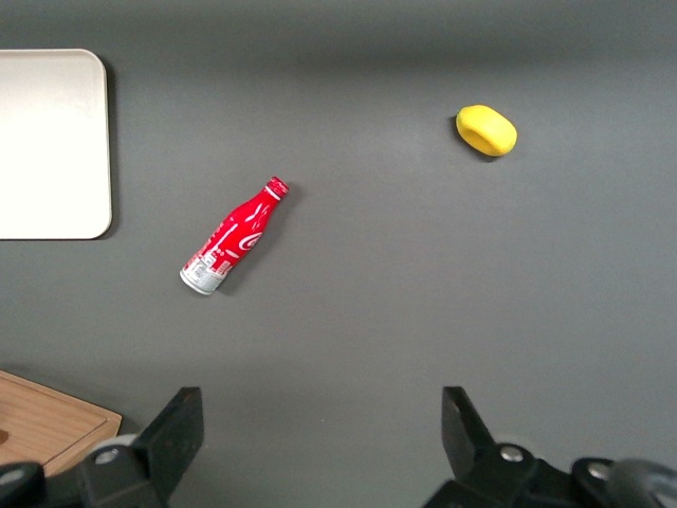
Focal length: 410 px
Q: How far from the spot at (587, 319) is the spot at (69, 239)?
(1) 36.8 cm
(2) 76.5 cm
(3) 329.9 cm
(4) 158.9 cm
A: (2)
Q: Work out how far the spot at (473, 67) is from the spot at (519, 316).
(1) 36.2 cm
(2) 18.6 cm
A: (1)
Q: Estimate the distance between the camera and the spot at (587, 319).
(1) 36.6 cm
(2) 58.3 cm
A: (2)
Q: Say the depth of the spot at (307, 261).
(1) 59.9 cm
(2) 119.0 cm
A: (1)
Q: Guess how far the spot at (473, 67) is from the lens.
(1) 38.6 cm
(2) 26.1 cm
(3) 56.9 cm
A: (3)
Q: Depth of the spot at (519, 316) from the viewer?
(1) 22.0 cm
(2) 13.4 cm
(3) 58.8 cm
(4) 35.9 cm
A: (3)
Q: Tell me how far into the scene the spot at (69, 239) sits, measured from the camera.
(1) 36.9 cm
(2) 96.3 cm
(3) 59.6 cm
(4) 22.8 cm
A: (3)
